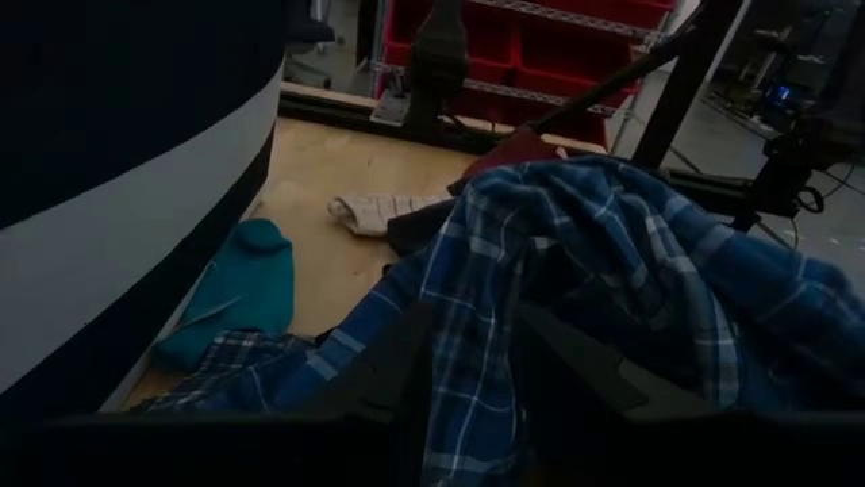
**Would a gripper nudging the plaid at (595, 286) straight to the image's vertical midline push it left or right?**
Left.

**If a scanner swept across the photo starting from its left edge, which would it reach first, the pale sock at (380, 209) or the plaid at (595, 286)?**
The pale sock.

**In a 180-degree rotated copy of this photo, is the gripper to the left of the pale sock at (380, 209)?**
Yes.

